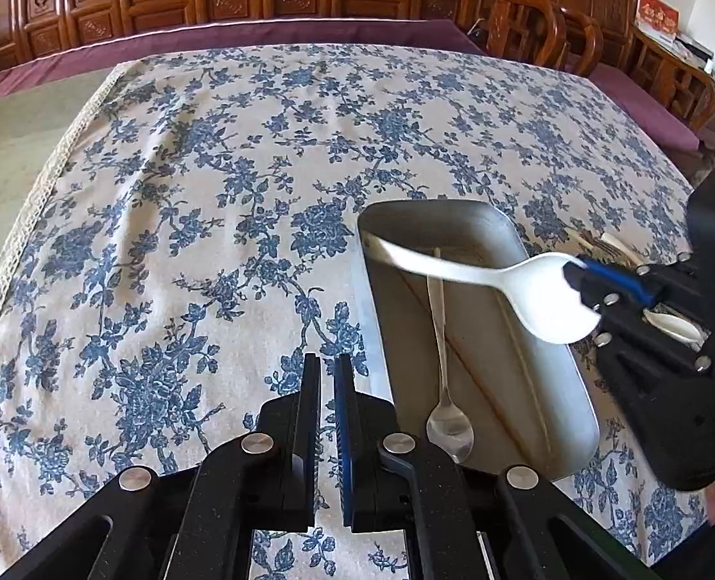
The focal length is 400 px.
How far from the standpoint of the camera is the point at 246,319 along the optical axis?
276 millimetres

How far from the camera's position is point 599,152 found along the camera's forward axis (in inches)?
19.41

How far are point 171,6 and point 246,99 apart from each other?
93.4cm

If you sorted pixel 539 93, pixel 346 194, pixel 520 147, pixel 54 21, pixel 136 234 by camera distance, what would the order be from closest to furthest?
pixel 136 234
pixel 346 194
pixel 520 147
pixel 539 93
pixel 54 21

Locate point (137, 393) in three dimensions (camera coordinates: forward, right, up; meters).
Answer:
(0.232, -0.147, -0.073)

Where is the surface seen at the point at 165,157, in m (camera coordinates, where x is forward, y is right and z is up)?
(0.373, -0.206, 0.143)

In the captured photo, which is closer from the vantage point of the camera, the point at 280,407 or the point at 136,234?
the point at 280,407

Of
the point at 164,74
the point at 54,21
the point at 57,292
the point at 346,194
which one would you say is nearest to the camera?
the point at 57,292

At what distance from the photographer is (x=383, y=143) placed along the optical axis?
41.8cm

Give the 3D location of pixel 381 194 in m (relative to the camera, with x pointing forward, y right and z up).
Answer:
(0.370, 0.024, 0.091)

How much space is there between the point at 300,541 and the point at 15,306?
11.86 inches

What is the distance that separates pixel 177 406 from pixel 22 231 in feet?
0.90

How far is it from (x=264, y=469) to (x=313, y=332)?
20.0 cm

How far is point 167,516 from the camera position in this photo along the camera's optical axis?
0.212ft

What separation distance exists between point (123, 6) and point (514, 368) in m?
1.47

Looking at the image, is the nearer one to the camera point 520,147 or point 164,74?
point 520,147

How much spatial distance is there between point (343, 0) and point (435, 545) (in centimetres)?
138.7

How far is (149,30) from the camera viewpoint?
96.9cm

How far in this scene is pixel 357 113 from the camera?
458 millimetres

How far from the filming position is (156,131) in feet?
1.31

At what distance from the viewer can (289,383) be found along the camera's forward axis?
0.830 ft

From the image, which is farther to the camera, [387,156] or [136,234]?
[387,156]

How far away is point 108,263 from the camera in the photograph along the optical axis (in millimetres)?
287
